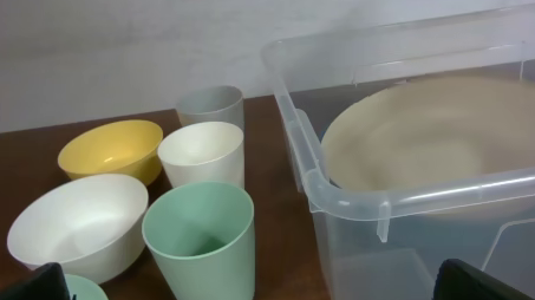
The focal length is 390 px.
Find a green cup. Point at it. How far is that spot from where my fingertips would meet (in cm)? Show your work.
Where the fingertips would meet: at (253, 282), depth ≈ 9.5 cm
Green cup: at (199, 227), depth ≈ 29.6 cm
Forward = object depth - fingertip depth = 29.6 - 9.5 = 20.1 cm
Right of the fingertips ≈ -4.4 cm
Down from the fingertips ≈ 2.9 cm
Total distance = √(forward² + right² + down²) = √(20.1² + (-4.4)² + 2.9²) = 20.8 cm
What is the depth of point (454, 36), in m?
0.402
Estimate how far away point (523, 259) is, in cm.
20.7
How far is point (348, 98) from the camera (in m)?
0.427
